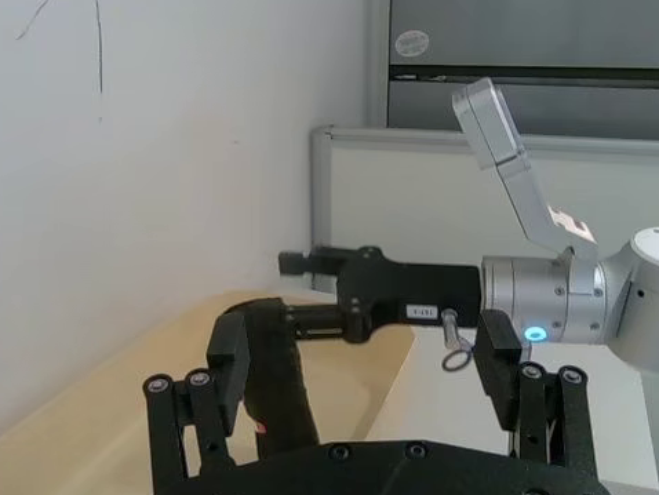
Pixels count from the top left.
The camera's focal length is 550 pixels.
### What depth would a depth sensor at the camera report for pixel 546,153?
Approximately 31.9 in

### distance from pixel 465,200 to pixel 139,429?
Approximately 23.2 in

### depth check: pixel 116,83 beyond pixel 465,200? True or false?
False

